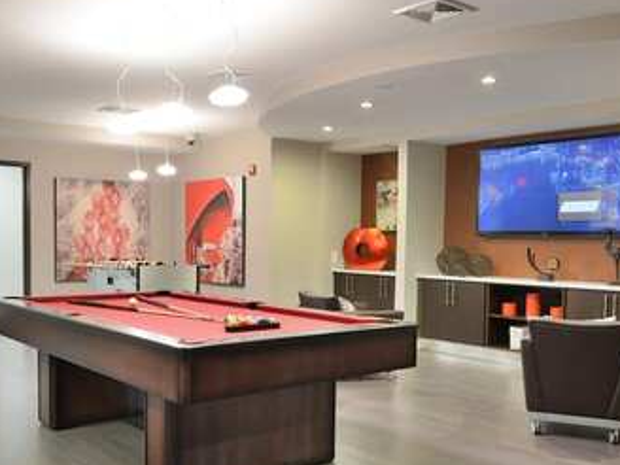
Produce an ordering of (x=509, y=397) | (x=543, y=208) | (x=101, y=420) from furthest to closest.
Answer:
(x=543, y=208) → (x=509, y=397) → (x=101, y=420)

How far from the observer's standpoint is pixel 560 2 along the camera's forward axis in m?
4.43

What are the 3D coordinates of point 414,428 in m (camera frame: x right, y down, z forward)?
(0.75, 1.41, 4.94)

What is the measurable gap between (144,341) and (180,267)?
635 centimetres

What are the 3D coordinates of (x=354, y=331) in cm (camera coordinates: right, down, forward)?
(23, 52, 359)

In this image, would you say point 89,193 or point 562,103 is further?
point 89,193

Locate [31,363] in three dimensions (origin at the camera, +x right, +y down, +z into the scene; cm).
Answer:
(-288, 136, 692)

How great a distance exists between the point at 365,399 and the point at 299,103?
2.81 metres

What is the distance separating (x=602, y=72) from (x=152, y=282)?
594 centimetres

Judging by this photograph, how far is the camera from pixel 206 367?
299 centimetres

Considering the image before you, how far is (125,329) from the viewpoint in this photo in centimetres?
340

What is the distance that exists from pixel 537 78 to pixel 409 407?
2.80 meters

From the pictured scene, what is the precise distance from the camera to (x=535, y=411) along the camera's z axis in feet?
16.1

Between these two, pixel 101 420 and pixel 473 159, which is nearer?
pixel 101 420

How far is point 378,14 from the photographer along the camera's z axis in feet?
15.3

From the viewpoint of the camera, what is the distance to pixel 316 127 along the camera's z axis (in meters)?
8.06

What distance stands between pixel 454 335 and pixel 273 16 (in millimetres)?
4728

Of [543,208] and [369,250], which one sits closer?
[543,208]

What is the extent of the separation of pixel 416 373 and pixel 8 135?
5.77m

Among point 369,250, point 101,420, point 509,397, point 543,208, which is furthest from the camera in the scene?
point 369,250

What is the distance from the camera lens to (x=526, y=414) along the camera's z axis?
540 cm

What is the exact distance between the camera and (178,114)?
8.21 m

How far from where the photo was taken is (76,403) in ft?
15.4
